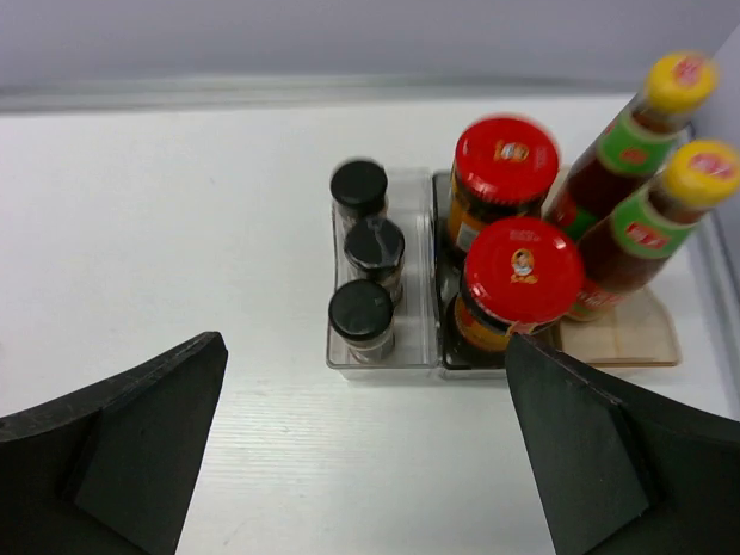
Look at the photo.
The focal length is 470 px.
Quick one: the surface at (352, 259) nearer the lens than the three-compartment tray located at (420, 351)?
yes
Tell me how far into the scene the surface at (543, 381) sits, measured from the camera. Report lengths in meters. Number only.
0.12
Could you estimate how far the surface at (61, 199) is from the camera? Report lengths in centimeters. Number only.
46
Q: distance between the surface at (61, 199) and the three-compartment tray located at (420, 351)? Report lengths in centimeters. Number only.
38
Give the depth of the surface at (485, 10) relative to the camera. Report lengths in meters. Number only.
0.43
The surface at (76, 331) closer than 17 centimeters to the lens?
no
